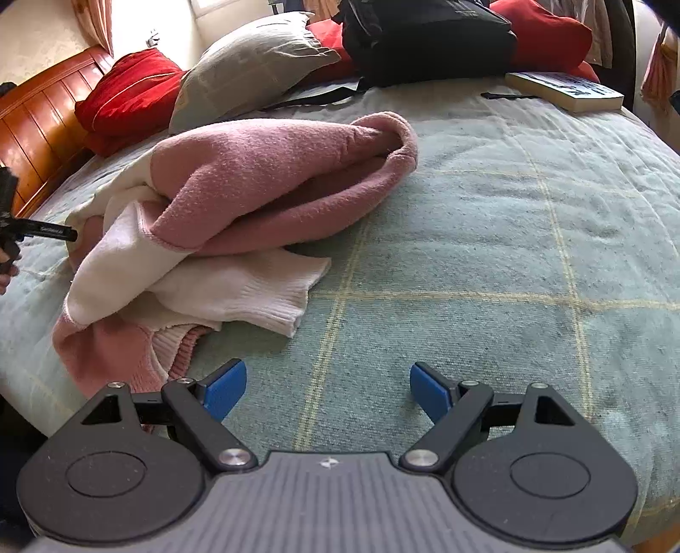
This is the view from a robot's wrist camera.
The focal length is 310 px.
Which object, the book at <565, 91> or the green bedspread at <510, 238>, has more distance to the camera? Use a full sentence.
Of the book at <565, 91> and the green bedspread at <510, 238>, the one sitting further away is the book.

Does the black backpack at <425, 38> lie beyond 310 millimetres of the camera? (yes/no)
yes

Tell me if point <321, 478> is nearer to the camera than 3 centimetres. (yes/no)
no

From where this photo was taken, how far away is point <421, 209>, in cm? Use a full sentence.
Point <421, 209> appears at a camera distance of 24.5 centimetres.

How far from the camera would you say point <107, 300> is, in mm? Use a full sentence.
The camera sees point <107, 300> at a depth of 187 millimetres.

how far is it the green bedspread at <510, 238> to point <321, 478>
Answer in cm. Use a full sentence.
The Euclidean distance from the green bedspread at <510, 238> to point <321, 478> measures 21.9 centimetres.

